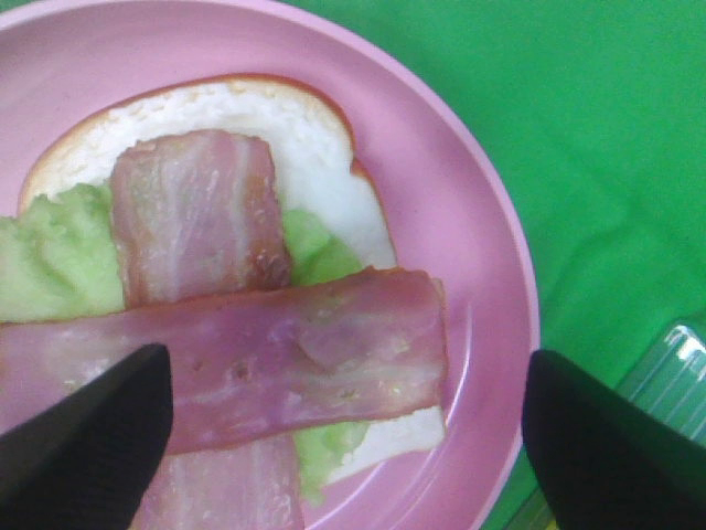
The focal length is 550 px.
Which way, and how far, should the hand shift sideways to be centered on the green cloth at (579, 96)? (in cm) right by 7.9 cm
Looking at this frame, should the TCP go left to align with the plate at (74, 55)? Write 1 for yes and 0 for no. 1
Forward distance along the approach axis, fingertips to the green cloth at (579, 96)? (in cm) about 9.2 cm
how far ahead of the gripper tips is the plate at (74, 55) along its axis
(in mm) about 53 mm
